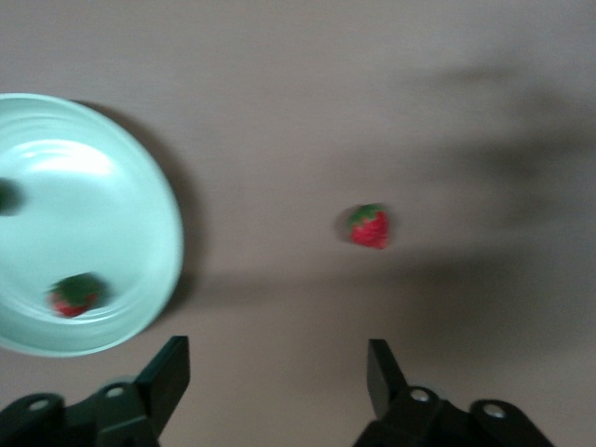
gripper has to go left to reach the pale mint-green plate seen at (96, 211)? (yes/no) yes
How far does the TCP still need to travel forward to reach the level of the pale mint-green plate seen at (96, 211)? The pale mint-green plate seen at (96, 211) is 0.125 metres ahead.
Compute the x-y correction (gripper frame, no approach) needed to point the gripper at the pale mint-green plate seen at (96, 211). To center the pale mint-green plate seen at (96, 211) on the tool axis, the gripper moves 0.151 metres to the left and 0.064 metres up.
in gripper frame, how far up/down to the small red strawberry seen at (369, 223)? The gripper's vertical error to the small red strawberry seen at (369, 223), expressed in its own frame, is 0.056 metres up.
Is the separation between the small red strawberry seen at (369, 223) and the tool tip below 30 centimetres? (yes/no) yes
